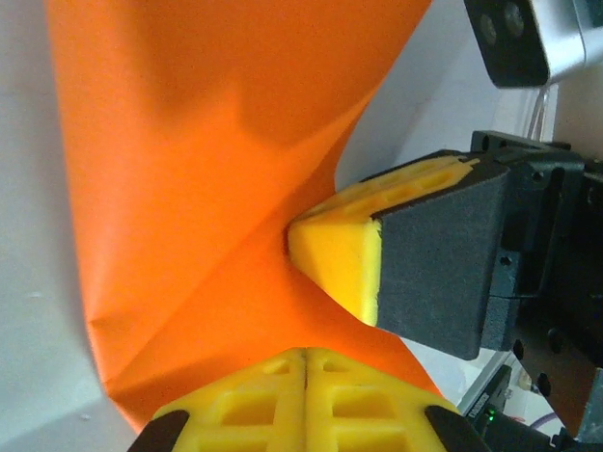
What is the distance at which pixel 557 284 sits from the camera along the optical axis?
4.31 inches

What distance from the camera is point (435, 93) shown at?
19.7 cm

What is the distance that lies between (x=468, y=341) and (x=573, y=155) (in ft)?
0.202

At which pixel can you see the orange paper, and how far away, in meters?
[205, 151], 0.106 meters

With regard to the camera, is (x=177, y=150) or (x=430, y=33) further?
(x=430, y=33)

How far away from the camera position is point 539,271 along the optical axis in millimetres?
112

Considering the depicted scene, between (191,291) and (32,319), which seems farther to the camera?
(191,291)

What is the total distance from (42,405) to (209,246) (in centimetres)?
5.5

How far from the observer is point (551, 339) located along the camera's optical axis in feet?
0.348

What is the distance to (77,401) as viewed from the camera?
94 millimetres

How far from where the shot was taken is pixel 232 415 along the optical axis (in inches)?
2.80

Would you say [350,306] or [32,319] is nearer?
[32,319]

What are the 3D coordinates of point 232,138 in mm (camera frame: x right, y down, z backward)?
(-20, -26, -112)

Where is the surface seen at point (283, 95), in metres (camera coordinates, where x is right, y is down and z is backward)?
(-0.006, -0.042, -0.122)

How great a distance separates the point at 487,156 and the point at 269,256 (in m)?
0.078

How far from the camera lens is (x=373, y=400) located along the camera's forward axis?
2.81 inches

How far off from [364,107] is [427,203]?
6.7 centimetres

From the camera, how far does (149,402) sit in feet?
0.353
